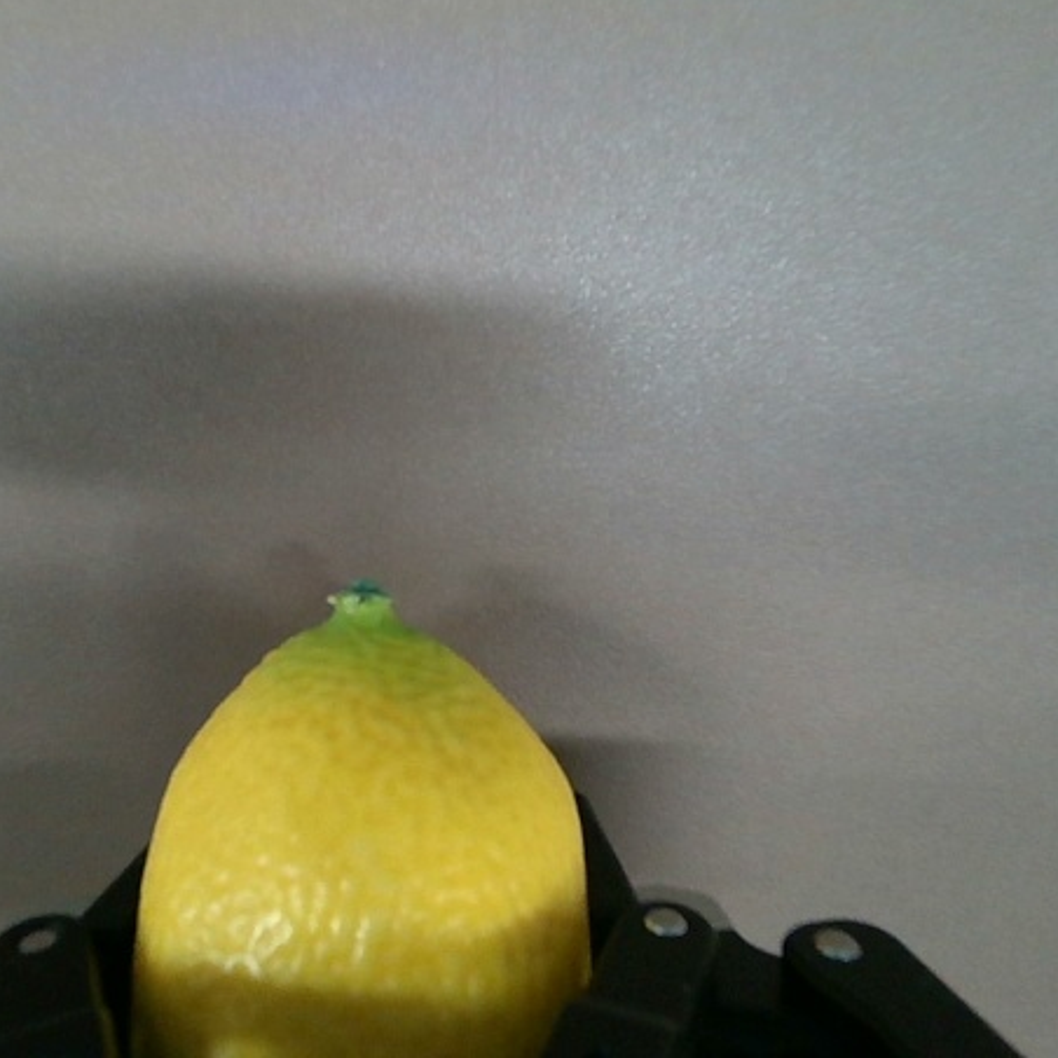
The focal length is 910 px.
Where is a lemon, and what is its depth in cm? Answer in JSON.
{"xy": [363, 871], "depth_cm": 10.0}
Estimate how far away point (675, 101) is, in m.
0.14
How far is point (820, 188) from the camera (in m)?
0.14
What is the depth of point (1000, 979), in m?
0.17
